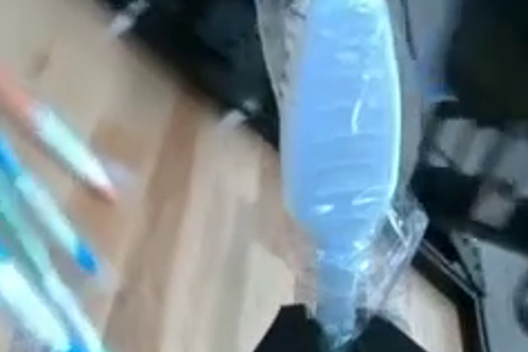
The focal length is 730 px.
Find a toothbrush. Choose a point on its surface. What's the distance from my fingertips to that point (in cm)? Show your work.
Where the fingertips would meet: pixel (332, 336), depth ≈ 10.9 cm
Toothbrush: pixel (344, 92), depth ≈ 9.6 cm
Ahead = object depth − fingertip depth = 9.6 − 10.9 = -1.3 cm
Right of the fingertips ≈ 0.0 cm
Down from the fingertips ≈ -3.4 cm
Straight-line distance = √(ahead² + right² + down²) = √((-1.3)² + 0.0² + (-3.4)²) = 3.6 cm
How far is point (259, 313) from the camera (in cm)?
46.6
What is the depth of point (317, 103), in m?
0.10
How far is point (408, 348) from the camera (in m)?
0.09
